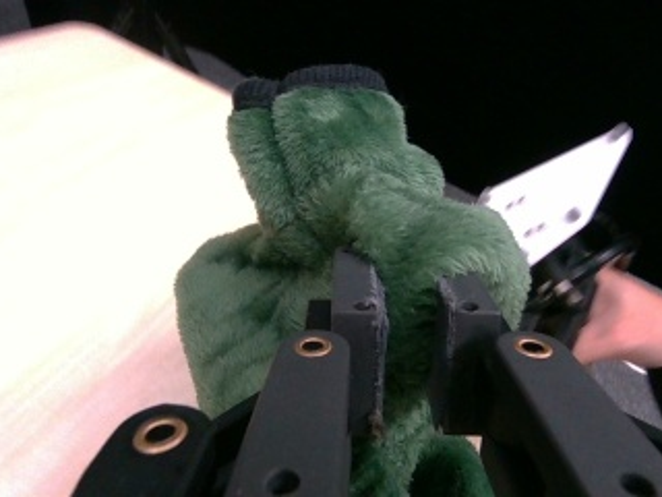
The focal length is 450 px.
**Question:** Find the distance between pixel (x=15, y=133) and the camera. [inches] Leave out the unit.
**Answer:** 14.1

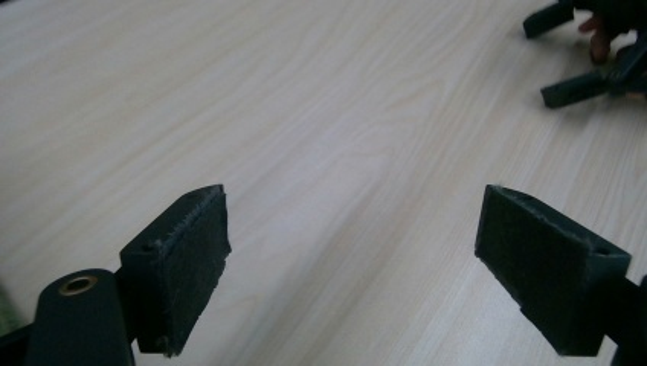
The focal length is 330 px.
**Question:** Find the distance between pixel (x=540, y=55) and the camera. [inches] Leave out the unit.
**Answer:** 12.9

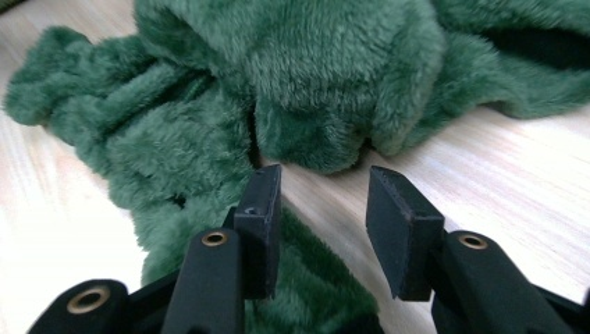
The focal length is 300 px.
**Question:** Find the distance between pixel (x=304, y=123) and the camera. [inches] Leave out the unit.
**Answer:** 4.8

